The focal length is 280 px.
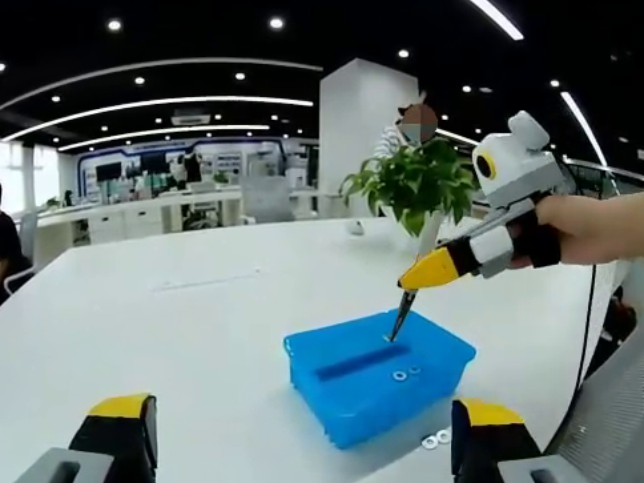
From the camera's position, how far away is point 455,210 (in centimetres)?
72.2

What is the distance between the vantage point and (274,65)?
328.5 centimetres

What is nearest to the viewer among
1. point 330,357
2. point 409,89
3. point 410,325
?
point 330,357

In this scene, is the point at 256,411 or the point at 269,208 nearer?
the point at 256,411

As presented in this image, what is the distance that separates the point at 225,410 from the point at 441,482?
0.206 meters

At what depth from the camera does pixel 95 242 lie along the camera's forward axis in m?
1.953

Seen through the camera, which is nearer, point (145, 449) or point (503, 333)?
point (145, 449)

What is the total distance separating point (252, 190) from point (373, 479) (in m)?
2.254

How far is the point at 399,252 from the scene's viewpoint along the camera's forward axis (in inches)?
31.06

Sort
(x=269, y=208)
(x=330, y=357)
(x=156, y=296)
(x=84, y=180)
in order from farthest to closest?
(x=84, y=180) → (x=269, y=208) → (x=156, y=296) → (x=330, y=357)

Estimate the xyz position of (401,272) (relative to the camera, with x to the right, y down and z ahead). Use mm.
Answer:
(183, 69, 628)

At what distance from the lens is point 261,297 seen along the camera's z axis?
0.480m

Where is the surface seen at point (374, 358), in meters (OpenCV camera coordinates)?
(0.064, 0.137, 0.308)

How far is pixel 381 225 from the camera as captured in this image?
46.71 inches

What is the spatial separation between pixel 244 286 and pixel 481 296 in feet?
1.558

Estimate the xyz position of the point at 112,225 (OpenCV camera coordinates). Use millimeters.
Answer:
(-1882, -187, 2019)

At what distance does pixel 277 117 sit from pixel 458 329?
5.068 meters

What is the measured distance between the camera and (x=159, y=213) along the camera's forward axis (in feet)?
7.321

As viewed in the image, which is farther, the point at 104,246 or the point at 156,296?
the point at 104,246

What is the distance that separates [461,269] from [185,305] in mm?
421

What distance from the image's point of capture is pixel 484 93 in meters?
3.194

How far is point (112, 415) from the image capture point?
6.1cm

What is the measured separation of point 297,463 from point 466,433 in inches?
6.42
